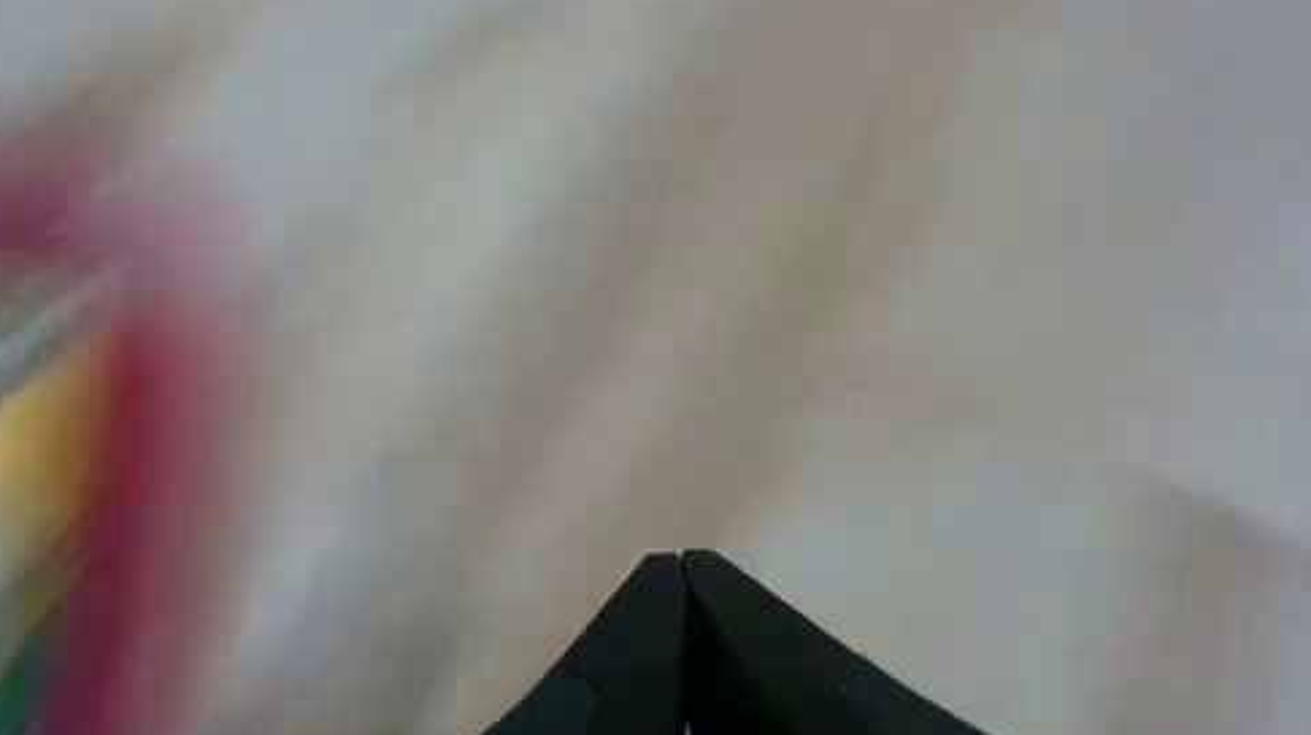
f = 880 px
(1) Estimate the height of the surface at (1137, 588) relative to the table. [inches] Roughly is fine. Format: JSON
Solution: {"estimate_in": 0}
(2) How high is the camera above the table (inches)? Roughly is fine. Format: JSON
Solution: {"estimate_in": 8}
